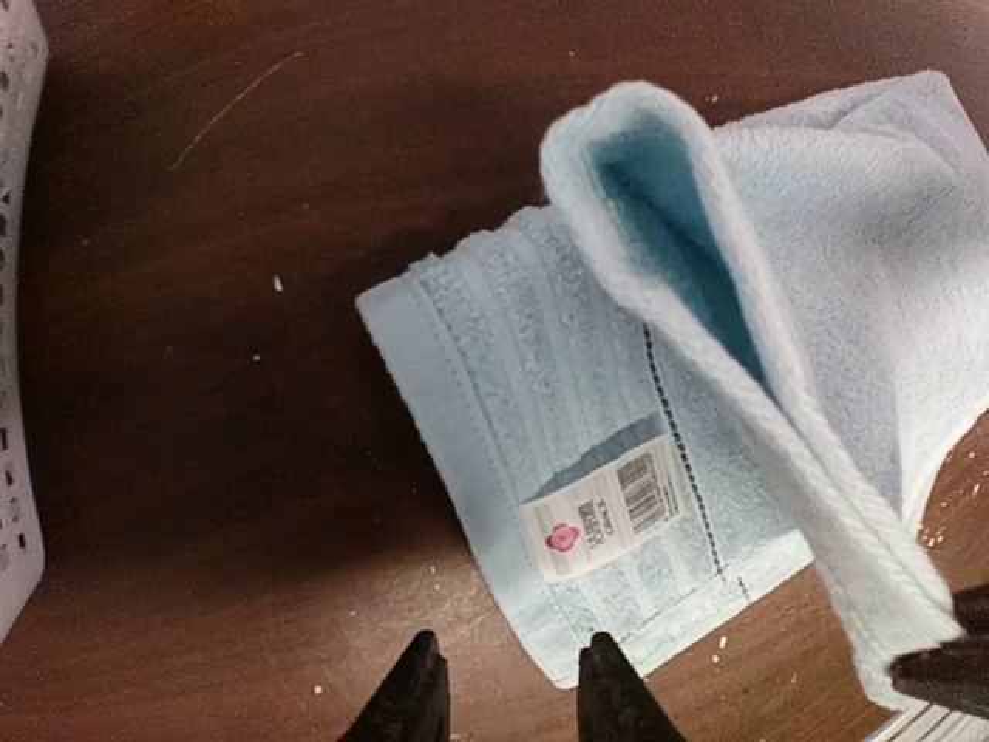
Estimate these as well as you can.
Query: If you covered the left half of this photo with your hand, would most of the towel located at (739, 371) still be visible?
Result: yes
Query: Where, left or right, would the towel located at (739, 371) be in a left-right mirrored copy of the picture?
Result: left
